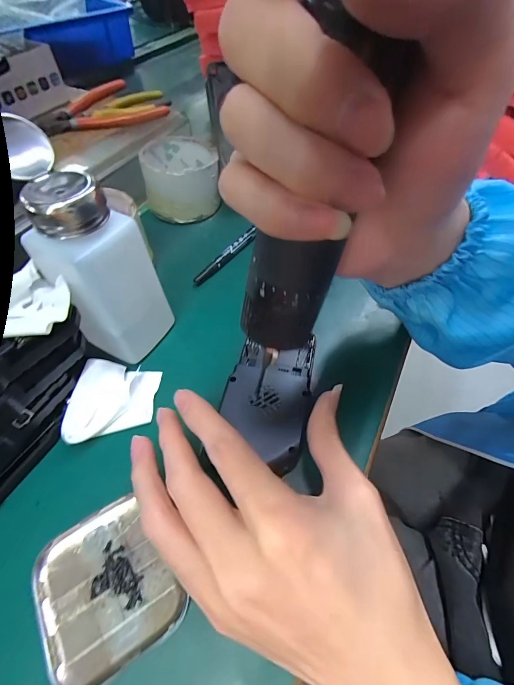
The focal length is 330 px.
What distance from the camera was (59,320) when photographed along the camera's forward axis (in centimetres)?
18.2

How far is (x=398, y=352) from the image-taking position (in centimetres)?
25.4

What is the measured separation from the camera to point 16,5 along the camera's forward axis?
21.61 inches

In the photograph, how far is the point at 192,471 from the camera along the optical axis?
0.514ft

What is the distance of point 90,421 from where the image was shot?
0.22 meters

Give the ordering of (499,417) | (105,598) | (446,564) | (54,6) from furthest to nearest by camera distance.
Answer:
(54,6), (499,417), (446,564), (105,598)

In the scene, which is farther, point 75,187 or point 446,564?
point 446,564

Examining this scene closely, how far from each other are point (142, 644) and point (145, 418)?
0.12 meters

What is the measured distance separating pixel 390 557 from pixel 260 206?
153 millimetres

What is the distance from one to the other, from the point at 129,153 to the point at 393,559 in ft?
1.31

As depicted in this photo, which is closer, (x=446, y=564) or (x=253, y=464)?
(x=253, y=464)

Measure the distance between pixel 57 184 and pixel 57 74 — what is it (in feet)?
1.12

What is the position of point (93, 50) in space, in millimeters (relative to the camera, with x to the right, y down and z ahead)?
(-315, -565, 628)

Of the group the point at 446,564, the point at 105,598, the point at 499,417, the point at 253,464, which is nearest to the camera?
the point at 253,464

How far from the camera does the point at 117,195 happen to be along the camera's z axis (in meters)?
0.29

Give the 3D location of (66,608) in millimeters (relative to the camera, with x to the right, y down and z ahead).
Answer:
(-99, 139, 169)

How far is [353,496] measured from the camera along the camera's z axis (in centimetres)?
15.6

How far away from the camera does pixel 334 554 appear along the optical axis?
0.13m

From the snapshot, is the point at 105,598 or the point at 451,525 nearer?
the point at 105,598

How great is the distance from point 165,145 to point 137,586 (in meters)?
0.40

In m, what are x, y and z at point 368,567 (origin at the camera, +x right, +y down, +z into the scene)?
(0.045, 0.091, 0.132)

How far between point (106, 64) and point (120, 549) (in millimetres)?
850

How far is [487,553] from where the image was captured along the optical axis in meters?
0.29
